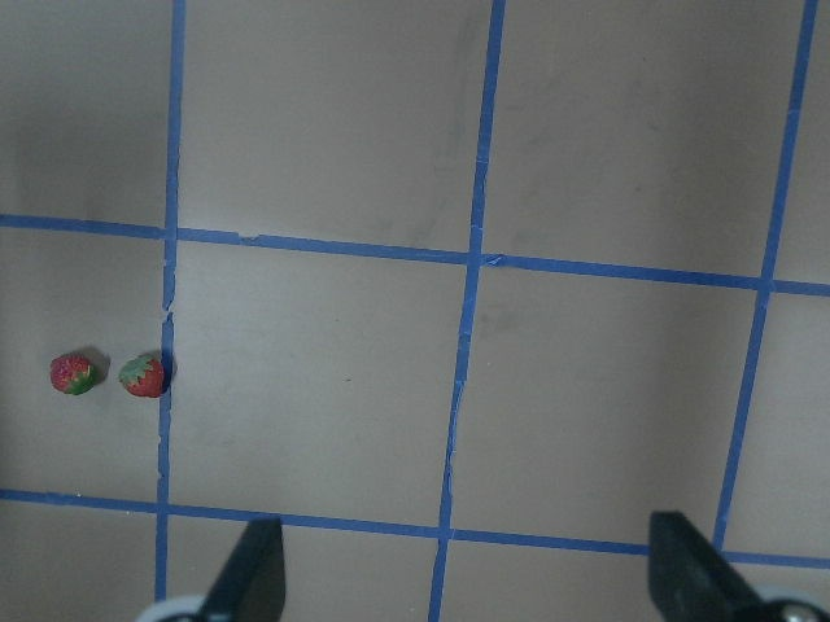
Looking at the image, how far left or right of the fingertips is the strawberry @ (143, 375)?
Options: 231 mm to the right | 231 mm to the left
231 mm to the left
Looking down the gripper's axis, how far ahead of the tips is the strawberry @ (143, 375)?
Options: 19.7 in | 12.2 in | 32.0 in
12.2 in
